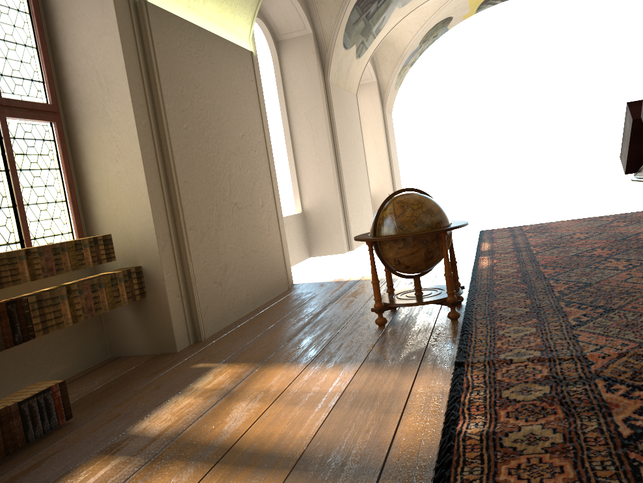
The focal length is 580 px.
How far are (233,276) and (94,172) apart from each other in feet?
7.50

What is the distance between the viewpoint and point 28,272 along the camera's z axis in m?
4.97

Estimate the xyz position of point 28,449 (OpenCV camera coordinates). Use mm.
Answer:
(-2148, 1525, 4209)

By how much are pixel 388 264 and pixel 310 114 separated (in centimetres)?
823

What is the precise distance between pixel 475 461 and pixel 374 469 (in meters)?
0.54

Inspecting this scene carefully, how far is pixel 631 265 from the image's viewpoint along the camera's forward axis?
24.2ft

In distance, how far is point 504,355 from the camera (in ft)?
15.1

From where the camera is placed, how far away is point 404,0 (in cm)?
1611

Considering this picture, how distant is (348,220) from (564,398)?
1084 cm

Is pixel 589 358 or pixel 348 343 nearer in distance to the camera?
pixel 589 358

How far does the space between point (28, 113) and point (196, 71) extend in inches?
90.7

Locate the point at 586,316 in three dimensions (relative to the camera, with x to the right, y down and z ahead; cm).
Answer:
(248, 70, 538)

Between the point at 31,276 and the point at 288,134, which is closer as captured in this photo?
the point at 31,276

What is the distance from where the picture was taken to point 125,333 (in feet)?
21.9

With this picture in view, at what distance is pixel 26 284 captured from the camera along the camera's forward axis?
5736mm

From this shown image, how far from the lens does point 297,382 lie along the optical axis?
15.8ft

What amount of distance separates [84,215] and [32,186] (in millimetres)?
778

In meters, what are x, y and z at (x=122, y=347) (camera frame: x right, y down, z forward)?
(-2.32, 1.24, 6.72)

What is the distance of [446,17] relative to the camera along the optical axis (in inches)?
801

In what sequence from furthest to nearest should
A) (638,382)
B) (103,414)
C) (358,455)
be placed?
(103,414) > (638,382) > (358,455)

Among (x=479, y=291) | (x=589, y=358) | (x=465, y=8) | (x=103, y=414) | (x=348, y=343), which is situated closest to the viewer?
(x=589, y=358)

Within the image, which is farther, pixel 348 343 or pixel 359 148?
pixel 359 148

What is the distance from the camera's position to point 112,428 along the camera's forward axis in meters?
4.38
